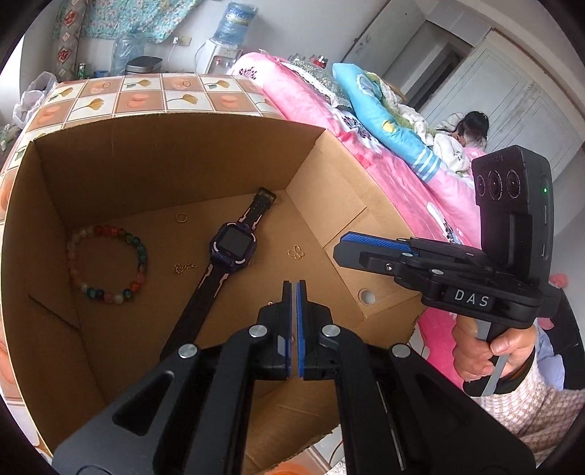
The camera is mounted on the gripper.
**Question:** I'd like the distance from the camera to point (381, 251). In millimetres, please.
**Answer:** approx. 141mm

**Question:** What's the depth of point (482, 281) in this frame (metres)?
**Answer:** approx. 0.091m

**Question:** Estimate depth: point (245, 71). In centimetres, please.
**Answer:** approx. 63.2cm

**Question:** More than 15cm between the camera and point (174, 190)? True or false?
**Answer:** true

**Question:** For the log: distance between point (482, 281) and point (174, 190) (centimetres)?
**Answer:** approx. 26.8cm

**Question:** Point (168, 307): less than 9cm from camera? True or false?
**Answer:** false

